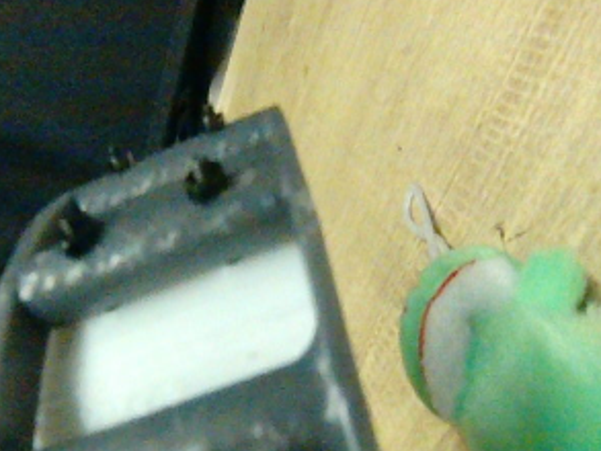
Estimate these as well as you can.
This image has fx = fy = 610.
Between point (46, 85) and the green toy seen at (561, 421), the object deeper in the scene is point (46, 85).
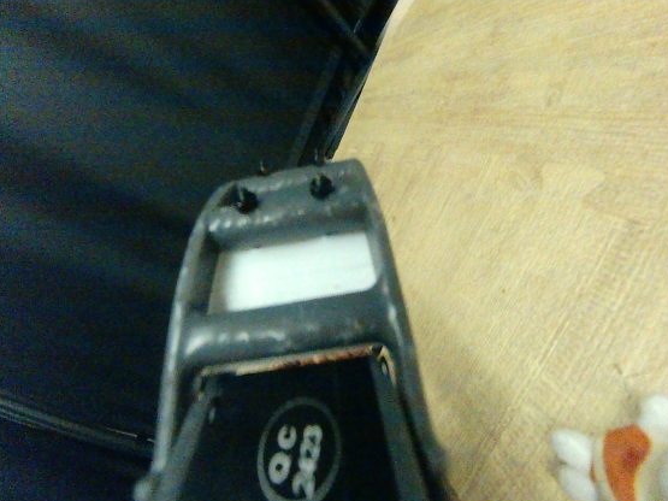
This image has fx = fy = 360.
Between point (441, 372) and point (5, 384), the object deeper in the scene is point (5, 384).
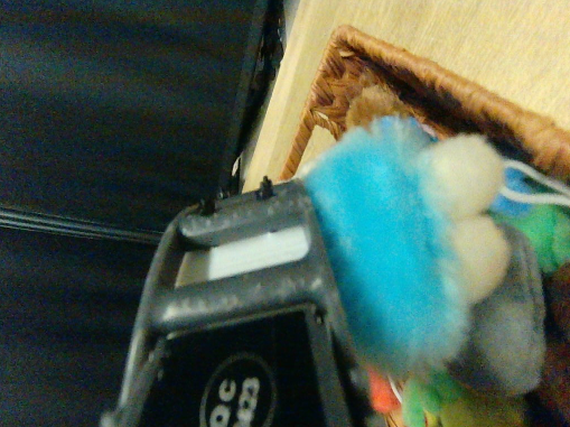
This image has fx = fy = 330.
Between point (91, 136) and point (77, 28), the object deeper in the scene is point (91, 136).
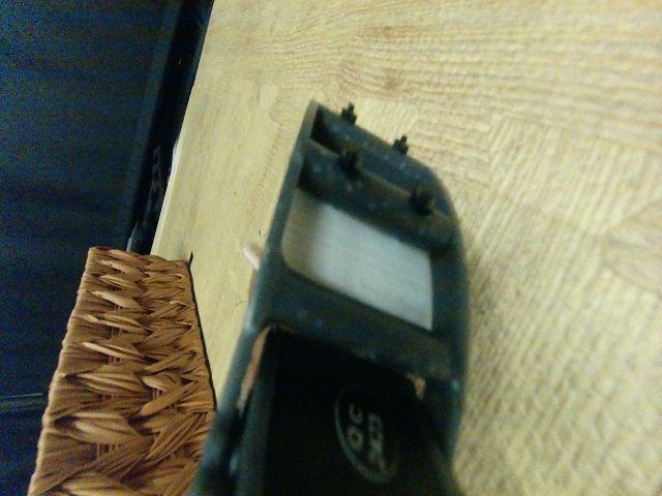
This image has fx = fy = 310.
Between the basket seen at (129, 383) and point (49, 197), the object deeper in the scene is point (49, 197).
